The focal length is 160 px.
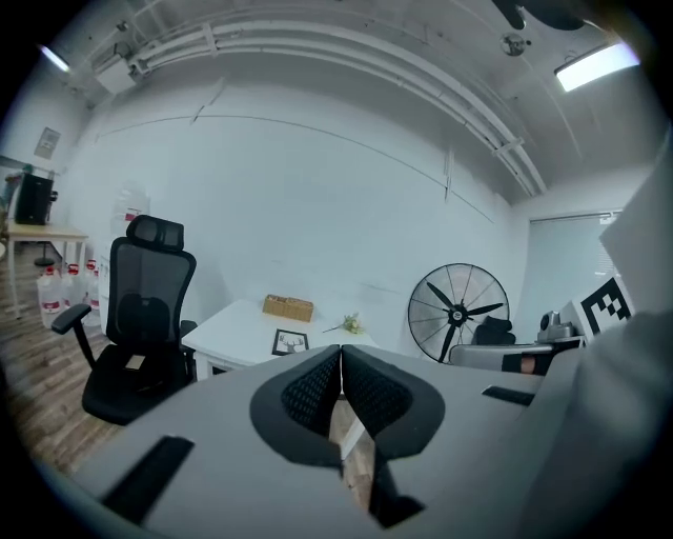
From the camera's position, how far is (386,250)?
114.4 centimetres

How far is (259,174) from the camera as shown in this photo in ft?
3.10

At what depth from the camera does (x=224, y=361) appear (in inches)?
16.81

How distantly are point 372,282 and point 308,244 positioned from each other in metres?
0.53

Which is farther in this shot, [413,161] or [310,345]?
[413,161]

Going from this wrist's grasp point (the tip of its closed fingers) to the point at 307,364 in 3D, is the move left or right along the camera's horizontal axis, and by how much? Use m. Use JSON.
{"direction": "left", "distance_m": 0.025}

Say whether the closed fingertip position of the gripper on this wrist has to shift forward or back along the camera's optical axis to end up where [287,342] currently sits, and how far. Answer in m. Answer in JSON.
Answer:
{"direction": "forward", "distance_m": 0.514}

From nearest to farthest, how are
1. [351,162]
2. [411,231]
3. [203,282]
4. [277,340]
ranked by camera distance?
[277,340] < [203,282] < [351,162] < [411,231]

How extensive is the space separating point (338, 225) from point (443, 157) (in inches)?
52.56

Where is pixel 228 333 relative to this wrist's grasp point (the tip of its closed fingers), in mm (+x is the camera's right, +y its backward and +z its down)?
(-448, -431, 207)

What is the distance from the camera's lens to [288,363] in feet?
0.26

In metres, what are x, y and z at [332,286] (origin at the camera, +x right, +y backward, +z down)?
(-0.035, -1.087, 0.125)

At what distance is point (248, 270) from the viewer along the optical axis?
3.198 ft

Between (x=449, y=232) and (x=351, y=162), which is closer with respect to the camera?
(x=351, y=162)

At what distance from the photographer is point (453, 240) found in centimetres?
126.8

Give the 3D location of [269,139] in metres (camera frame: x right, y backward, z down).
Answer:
(-0.506, -0.932, -0.960)

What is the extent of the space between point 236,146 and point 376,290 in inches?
59.76

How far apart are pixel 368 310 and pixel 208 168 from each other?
1602 mm

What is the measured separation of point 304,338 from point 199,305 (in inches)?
34.11

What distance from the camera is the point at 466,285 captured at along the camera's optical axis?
983 mm

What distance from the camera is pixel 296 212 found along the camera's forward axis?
1011 millimetres

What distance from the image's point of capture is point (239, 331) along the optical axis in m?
0.59

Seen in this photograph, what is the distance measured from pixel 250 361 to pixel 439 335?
125.8 cm

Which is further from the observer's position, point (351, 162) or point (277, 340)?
point (351, 162)

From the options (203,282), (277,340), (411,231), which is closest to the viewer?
(277,340)

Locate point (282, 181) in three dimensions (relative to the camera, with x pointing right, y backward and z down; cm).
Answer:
(-38.2, -97.8, -59.9)

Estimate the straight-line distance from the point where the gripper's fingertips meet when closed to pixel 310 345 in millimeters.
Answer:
639
